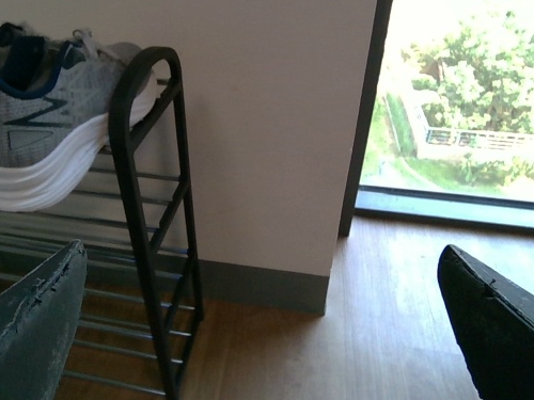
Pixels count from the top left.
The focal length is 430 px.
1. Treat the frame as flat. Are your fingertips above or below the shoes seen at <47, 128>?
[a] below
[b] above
[a] below
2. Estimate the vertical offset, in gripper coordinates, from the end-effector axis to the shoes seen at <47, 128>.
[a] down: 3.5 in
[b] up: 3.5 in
[a] down: 3.5 in
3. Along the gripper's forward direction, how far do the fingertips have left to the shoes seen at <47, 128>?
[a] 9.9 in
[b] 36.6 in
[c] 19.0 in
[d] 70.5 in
[a] 9.9 in
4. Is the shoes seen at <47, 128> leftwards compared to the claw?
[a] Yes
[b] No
[a] Yes
